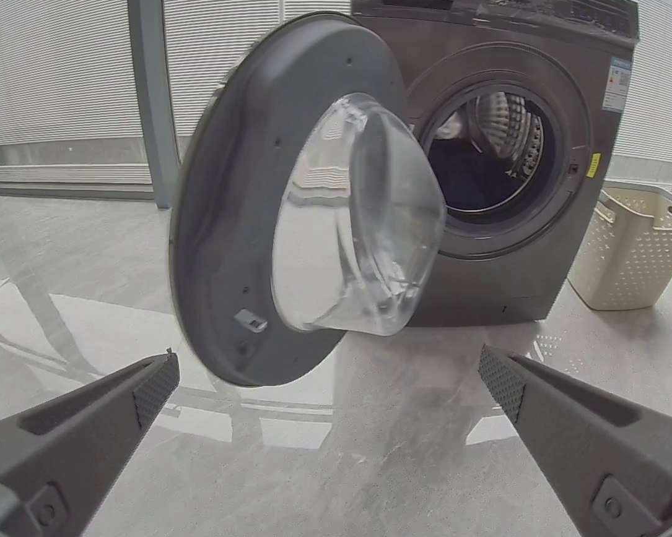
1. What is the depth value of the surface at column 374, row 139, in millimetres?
It's about 302 millimetres away.
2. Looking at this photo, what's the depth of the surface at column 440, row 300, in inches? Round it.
Around 31 inches.
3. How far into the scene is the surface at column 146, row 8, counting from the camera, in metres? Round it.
Looks like 0.82 metres.
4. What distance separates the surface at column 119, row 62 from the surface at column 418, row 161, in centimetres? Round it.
That's roughly 144 centimetres.
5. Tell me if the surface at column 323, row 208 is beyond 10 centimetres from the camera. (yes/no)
Yes.
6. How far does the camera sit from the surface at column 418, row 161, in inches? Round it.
About 15 inches from the camera.
